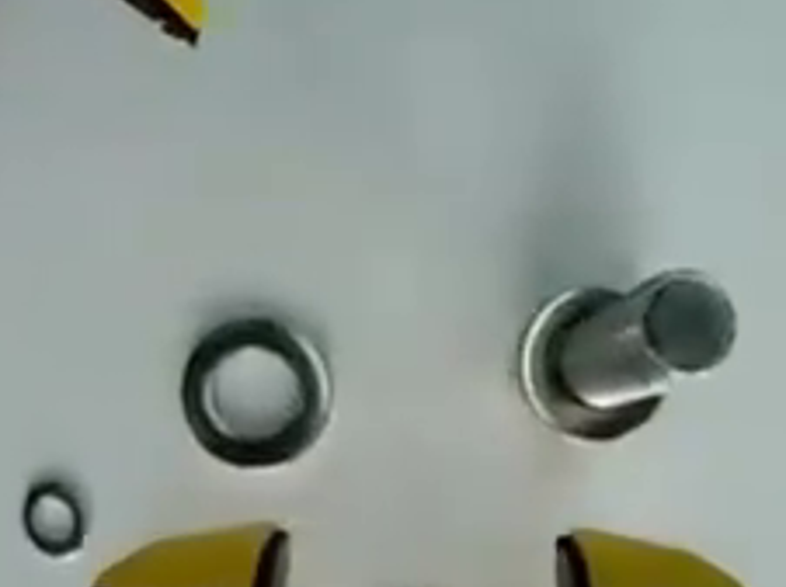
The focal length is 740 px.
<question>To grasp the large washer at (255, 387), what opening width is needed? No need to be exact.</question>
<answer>0.03 m</answer>
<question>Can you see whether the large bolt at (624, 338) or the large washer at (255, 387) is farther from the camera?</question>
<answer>the large washer</answer>
